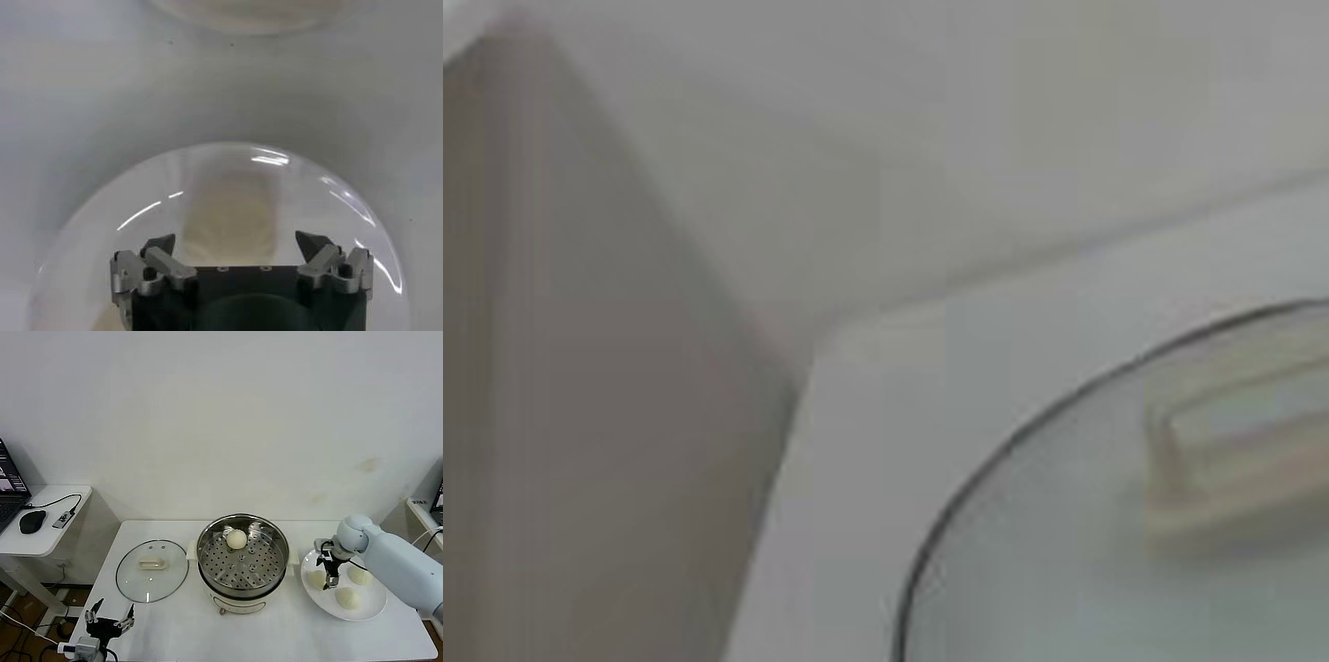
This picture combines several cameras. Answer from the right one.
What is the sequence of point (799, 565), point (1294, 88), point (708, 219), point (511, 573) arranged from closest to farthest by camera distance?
point (799, 565) < point (1294, 88) < point (708, 219) < point (511, 573)

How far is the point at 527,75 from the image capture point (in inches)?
25.22

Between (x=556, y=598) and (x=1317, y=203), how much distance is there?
0.458 metres

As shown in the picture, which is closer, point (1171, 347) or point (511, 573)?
point (1171, 347)

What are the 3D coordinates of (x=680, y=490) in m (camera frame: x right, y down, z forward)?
(-0.105, 0.085, 0.732)

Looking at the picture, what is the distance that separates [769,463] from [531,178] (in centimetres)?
18.2

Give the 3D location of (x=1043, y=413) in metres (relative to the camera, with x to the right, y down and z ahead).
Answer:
(0.062, 0.032, 0.525)

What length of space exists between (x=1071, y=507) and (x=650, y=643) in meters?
0.382

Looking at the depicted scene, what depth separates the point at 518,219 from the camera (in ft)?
2.206

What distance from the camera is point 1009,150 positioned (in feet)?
2.081

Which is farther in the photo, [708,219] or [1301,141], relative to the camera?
[708,219]

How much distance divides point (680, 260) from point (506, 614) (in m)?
0.241

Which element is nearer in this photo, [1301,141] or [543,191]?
[1301,141]

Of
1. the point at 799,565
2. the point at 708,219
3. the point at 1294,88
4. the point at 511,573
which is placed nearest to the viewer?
the point at 799,565

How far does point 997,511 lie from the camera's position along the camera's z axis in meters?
0.479

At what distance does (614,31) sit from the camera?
0.628 meters

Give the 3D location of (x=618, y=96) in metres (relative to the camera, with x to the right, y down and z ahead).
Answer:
(-0.117, -0.105, 0.642)

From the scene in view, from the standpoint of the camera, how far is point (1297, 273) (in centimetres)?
54.9

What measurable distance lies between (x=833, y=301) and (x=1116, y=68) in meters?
0.179

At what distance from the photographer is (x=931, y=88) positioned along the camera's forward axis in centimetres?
62.5

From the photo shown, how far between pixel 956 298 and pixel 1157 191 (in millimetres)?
109

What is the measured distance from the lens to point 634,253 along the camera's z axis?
0.675 m

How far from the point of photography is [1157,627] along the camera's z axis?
1.297ft
